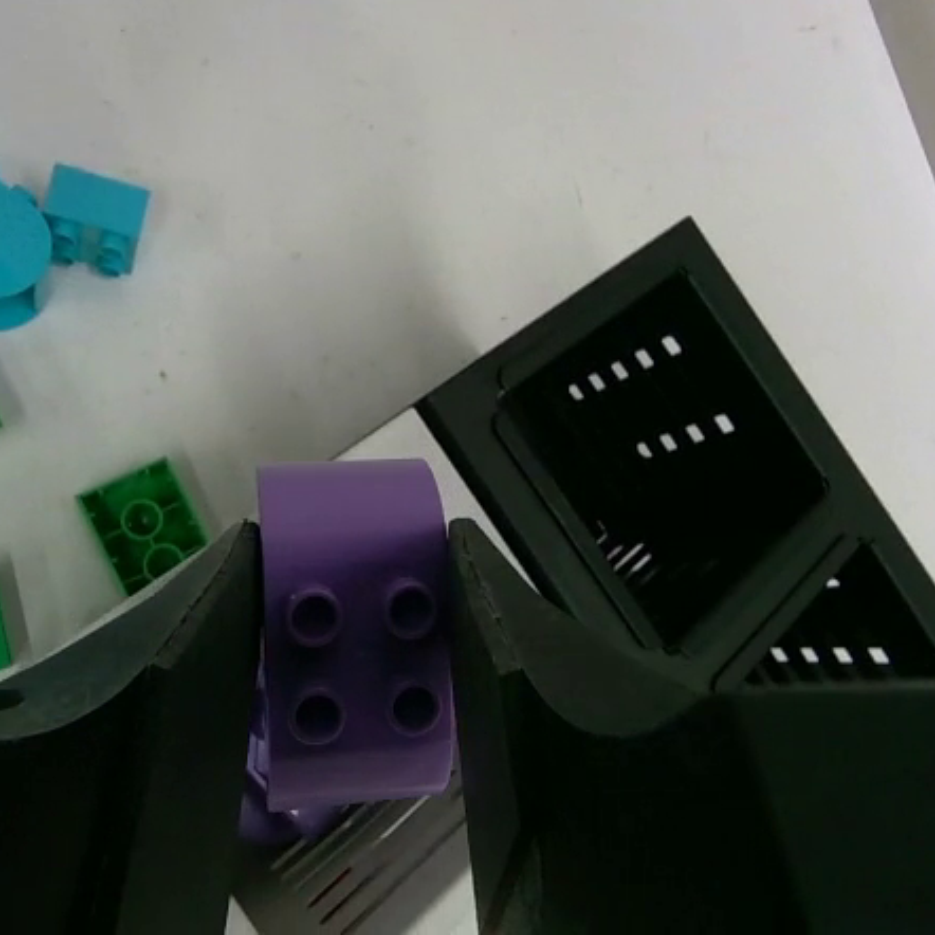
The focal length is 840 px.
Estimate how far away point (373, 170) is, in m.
0.359
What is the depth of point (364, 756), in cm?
13.7
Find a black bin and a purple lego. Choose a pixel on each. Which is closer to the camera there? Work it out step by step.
Black bin: pixel (669, 269), depth ≈ 23.1 cm
Purple lego: pixel (352, 650), depth ≈ 13.5 cm
Depths: 13.5 < 23.1
Closer: purple lego
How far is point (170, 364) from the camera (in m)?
0.307
